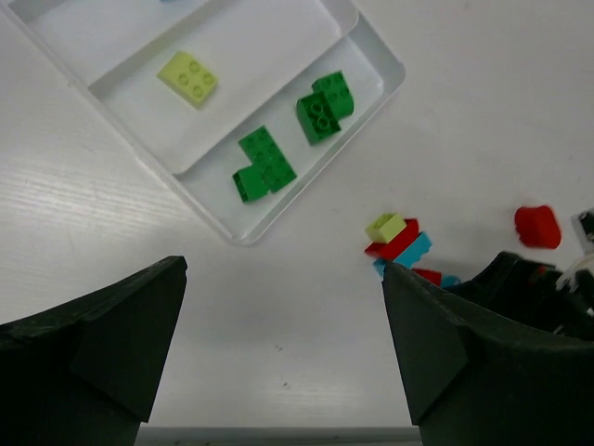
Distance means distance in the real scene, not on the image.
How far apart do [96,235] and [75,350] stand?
282 mm

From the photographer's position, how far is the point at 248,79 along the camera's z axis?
373 millimetres

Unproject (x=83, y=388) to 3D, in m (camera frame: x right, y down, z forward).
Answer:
(-0.048, 0.036, 0.081)

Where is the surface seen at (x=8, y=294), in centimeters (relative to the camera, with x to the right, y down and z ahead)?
(-24.3, 5.7, 30.3)

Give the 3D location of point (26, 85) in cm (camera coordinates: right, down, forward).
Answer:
(-23.2, -12.1, 30.9)

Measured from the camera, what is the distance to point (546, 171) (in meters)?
0.531

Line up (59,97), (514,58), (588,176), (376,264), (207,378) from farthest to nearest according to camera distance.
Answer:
(588,176) → (514,58) → (376,264) → (207,378) → (59,97)

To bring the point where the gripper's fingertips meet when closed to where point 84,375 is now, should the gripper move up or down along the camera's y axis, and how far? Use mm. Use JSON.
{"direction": "down", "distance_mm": 17}

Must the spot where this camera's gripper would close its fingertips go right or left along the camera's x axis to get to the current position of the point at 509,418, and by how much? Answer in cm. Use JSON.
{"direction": "right", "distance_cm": 4.3}

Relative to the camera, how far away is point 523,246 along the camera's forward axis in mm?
511

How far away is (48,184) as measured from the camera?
1.031ft

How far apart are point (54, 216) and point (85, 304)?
0.273m

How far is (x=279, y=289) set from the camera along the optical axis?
386mm

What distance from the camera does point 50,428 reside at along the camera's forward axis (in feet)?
0.242

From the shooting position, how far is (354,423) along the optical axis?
414 mm

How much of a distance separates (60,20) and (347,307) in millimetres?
391

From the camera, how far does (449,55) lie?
47.2cm

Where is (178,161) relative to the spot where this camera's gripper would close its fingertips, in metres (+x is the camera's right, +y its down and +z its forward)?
(-0.107, -0.079, 0.197)

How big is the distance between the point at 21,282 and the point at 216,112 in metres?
0.229

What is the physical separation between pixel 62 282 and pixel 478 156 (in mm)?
500

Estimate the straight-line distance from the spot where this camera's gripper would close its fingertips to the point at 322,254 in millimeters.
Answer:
256

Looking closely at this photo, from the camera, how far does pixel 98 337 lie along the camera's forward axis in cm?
8.7

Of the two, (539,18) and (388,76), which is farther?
(539,18)

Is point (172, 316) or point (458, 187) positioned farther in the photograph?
point (458, 187)

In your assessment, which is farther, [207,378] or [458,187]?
[458,187]

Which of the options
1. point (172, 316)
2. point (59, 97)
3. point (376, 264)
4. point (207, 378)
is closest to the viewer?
point (172, 316)

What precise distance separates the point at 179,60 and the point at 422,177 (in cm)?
30.4
